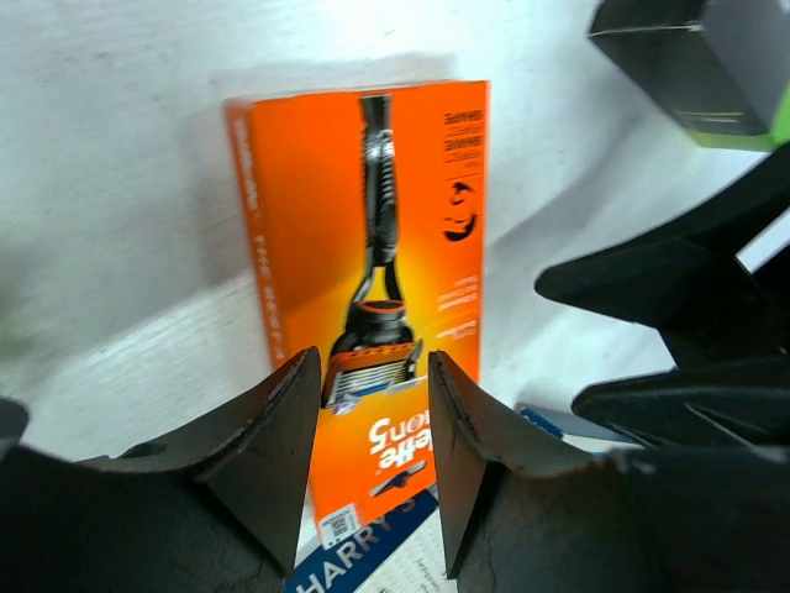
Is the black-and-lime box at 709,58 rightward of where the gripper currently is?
yes
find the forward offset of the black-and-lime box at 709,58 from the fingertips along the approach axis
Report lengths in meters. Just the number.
0.16
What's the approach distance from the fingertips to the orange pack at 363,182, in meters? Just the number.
0.06
